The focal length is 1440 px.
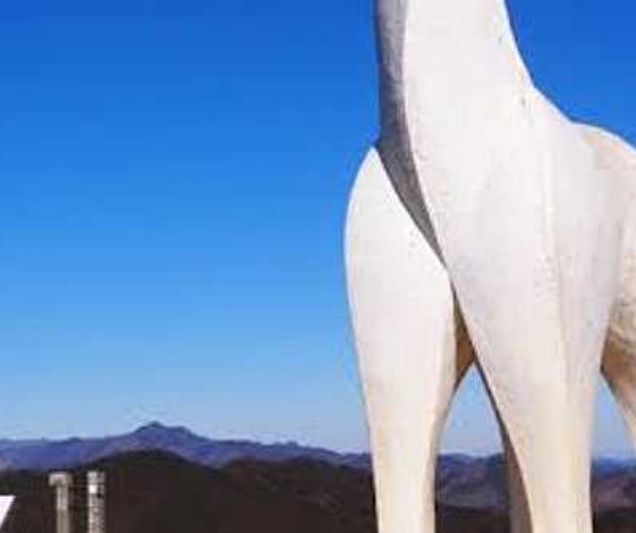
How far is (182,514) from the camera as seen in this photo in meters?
30.5

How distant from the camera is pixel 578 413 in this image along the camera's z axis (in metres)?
4.87

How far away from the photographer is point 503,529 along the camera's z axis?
83.5 feet

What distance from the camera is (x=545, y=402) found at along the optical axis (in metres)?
4.84

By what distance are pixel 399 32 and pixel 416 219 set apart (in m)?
0.66

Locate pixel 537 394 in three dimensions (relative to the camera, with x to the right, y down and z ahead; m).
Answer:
(0.74, 0.43, 4.84)

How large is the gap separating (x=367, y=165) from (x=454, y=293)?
68cm

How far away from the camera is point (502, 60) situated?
516 centimetres

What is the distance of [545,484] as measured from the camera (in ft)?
15.9

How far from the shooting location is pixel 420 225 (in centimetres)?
514

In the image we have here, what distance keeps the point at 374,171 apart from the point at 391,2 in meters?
0.63

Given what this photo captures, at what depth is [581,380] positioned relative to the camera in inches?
192

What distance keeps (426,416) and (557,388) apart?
52 cm

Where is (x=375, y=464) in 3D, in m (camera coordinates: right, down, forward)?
(0.21, 0.72, 5.22)

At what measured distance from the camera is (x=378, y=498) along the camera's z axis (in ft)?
17.0

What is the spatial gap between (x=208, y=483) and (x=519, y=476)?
26965 mm

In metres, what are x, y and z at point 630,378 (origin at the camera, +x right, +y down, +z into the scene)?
(1.28, 0.46, 5.93)

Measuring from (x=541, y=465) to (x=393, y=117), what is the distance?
1.33 metres
